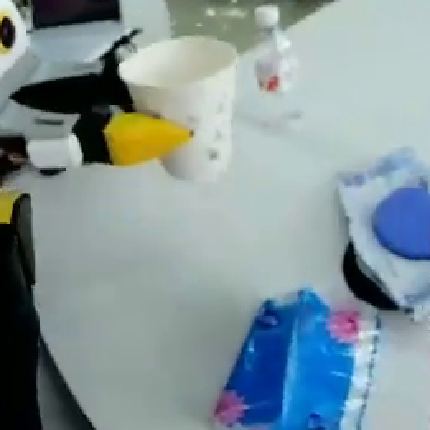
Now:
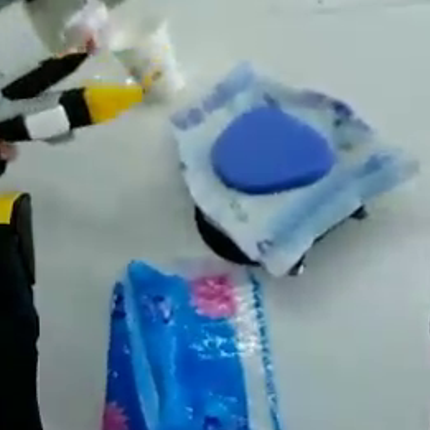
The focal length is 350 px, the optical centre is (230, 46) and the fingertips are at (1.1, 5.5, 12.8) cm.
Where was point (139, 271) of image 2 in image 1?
[307, 297]
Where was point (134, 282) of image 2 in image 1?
[303, 305]
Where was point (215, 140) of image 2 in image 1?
[376, 205]
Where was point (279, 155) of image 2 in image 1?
[426, 232]
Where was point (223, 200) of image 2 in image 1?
[380, 255]
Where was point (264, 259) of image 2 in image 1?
[413, 309]
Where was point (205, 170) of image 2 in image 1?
[366, 227]
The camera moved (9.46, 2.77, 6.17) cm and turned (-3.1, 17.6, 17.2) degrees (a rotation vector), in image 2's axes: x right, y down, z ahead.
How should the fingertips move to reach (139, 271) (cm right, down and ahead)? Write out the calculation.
Same point in image 1: (307, 297)
Lens distortion: too large to triangulate
Estimated depth ≈ 16.6 cm
Right of the camera ≈ -5.2 cm
Down from the camera ≈ 12.9 cm
Offset = (right, down, depth) − fingertips = (-5.2, 12.9, 16.6) − (1.1, 5.5, 12.8) = (-6.3, 7.4, 3.8) cm
Between the fingers? no
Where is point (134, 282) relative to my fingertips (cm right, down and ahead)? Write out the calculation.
Same point in image 1: (303, 305)
Lens distortion: too large to triangulate
Estimated depth ≈ 16.1 cm
Right of the camera ≈ -5.5 cm
Down from the camera ≈ 13.5 cm
Offset = (right, down, depth) − fingertips = (-5.5, 13.5, 16.1) − (1.1, 5.5, 12.8) = (-6.6, 8.0, 3.3) cm
Between the fingers? no
